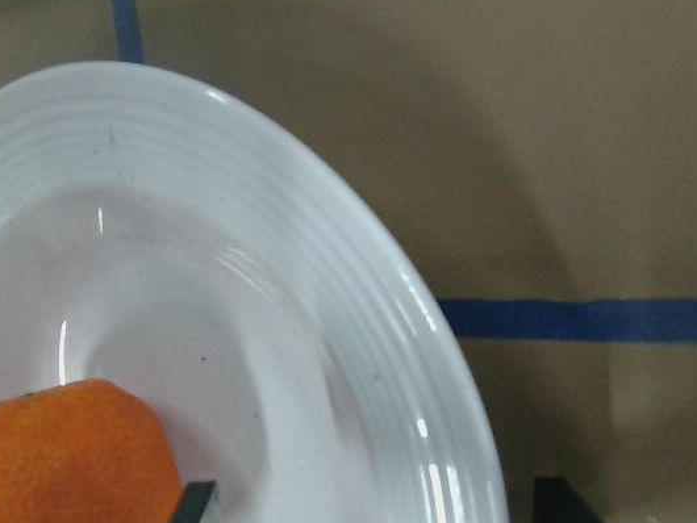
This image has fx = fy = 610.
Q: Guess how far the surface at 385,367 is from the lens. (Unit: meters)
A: Roughly 0.130 m.
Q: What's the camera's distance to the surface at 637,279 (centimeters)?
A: It's about 13.4 cm away.
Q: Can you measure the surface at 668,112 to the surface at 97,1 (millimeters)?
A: I'd say 161 mm.
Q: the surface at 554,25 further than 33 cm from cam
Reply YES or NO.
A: NO
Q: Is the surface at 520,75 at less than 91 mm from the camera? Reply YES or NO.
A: NO
